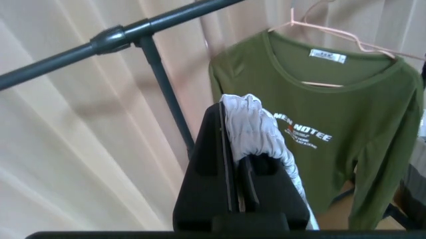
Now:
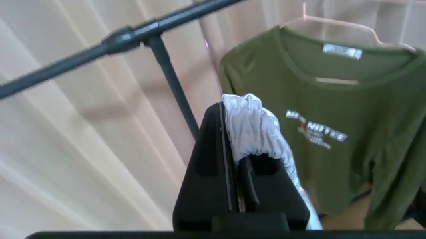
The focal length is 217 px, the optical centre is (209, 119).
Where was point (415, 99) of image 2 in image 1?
[394, 102]
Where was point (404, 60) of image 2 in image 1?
[384, 65]
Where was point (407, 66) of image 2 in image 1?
[386, 70]
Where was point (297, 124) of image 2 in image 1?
[284, 125]
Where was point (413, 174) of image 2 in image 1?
[392, 172]
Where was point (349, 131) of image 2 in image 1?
[333, 132]
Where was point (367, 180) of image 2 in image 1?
[349, 179]
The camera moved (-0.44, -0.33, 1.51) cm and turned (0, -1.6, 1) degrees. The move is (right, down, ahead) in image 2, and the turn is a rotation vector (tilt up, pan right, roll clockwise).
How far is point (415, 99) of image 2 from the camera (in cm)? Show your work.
Match in image 1: (394, 102)
Lens distortion: too large to triangulate
Depth ≈ 34.8 cm
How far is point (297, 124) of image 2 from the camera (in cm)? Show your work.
Match in image 1: (284, 125)
Lens distortion: small
With the camera's turn undone = (284, 125) rotated by (0, 1.6, -1) degrees = (291, 124)
Disparity in x = 291 − 297 = -6 px, too small to triangulate
Depth ≈ 51.8 cm
